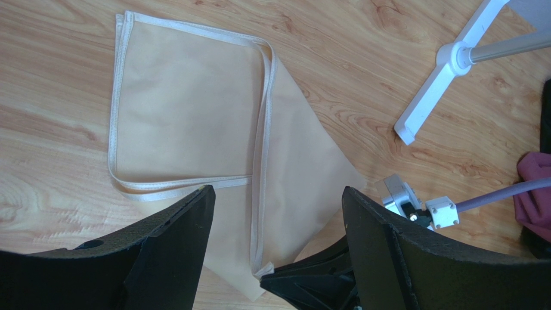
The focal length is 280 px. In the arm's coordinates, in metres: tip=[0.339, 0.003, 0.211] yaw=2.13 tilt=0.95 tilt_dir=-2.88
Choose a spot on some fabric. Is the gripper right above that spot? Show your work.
Fabric: at (217, 126)
Where the gripper would land: (214, 174)
Offset right in the image ≈ 0.002 m
Offset up in the image ≈ 0.058 m
Image right, in the arm's axes = (cos(yaw), sin(yaw)) = (cos(2.13), sin(2.13)) = (-0.531, 0.848)
Image up, in the arm's axes = (-sin(yaw), cos(yaw)) = (-0.848, -0.531)
Move = offset right · image right + offset up · image up = 0.002 · (-0.531, 0.848) + 0.058 · (-0.848, -0.531) = (-0.050, -0.029) m
Target = tip + move = (0.339, 0.003) + (-0.050, -0.029) = (0.289, -0.026) m
Distance to move = √((-0.050)² + (-0.029)²) = 0.058 m
Lined up (within 0.02 m)? 0.058 ≥ 0.02, so no
